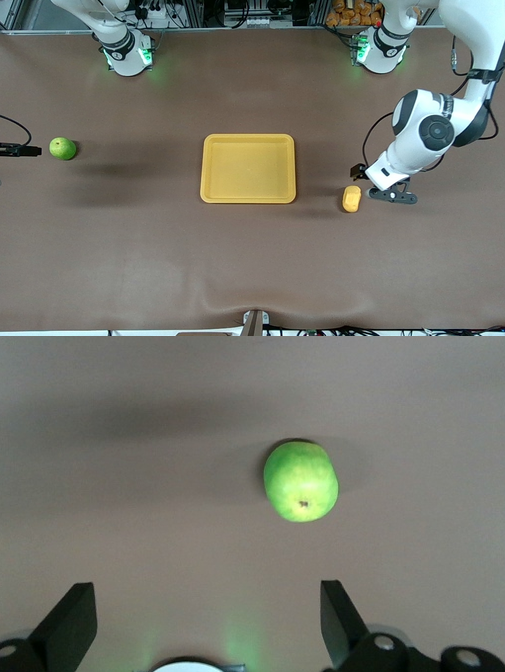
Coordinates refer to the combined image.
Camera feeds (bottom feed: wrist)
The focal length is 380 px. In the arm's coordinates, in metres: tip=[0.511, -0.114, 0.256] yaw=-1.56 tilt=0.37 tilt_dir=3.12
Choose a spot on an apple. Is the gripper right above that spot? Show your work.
Apple: at (301, 480)
Going straight down, the gripper lands at: (222, 388)
Error right in the picture: about 0.077 m
Error up in the picture: about -0.075 m
Picture right, in the arm's axes = (cos(yaw), sin(yaw)) = (cos(-1.56), sin(-1.56)) = (0.011, -1.000)
Picture up, in the arm's axes = (-sin(yaw), cos(yaw)) = (1.000, 0.011)
Move = error right * picture right + error up * picture up = 0.077 * (0.011, -1.000) + (-0.075) * (1.000, 0.011) = (-0.074, -0.078) m
New position = tip + move = (0.511, -0.114) + (-0.074, -0.078) = (0.437, -0.192) m
Distance to move = sqrt((-0.074)^2 + (-0.078)^2) = 0.108 m
Lined up (within 0.02 m)? 0.108 >= 0.02, so no
